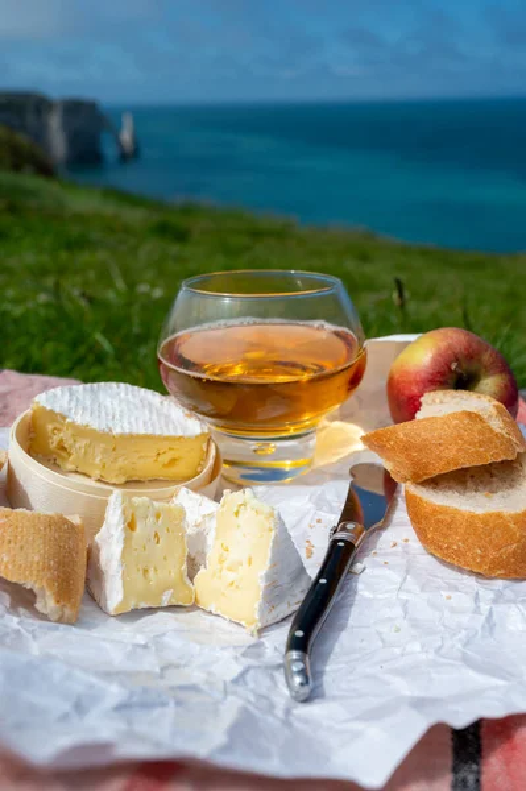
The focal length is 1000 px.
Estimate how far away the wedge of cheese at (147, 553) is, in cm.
42.3
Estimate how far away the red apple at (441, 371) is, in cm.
60.6
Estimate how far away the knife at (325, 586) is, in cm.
45.0
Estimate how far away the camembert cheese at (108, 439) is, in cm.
49.2
